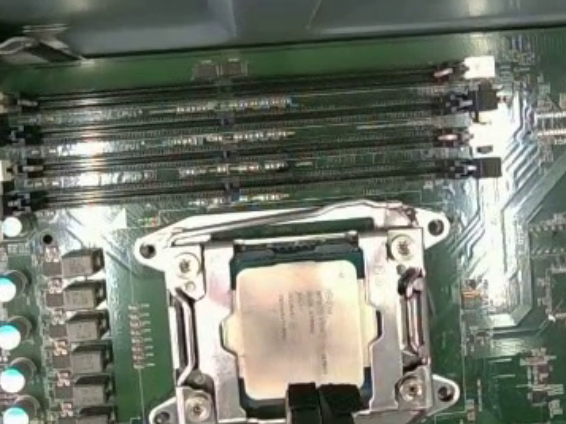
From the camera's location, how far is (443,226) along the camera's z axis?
0.209m

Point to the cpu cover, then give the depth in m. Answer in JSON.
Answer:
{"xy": [297, 232], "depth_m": 0.203}

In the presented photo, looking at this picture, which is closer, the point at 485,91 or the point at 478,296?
the point at 485,91

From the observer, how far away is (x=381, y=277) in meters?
0.203

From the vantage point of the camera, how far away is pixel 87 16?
0.154 m

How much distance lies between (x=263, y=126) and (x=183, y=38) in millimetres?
38

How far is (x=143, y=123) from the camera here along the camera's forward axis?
7.83 inches

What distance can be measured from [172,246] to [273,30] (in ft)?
0.243

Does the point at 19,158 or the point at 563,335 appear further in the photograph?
the point at 563,335

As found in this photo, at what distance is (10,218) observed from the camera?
0.636 feet

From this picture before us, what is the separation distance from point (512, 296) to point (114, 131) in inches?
5.58

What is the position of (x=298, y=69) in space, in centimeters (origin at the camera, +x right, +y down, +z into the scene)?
(0.5, -4.6, 20.0)

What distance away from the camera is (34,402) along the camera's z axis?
207 mm

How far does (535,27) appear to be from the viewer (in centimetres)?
20.1

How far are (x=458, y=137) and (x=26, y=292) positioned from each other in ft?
0.483

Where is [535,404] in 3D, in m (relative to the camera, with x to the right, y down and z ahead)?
(0.085, 0.065, 0.217)

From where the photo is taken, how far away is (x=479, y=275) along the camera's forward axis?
0.693 ft
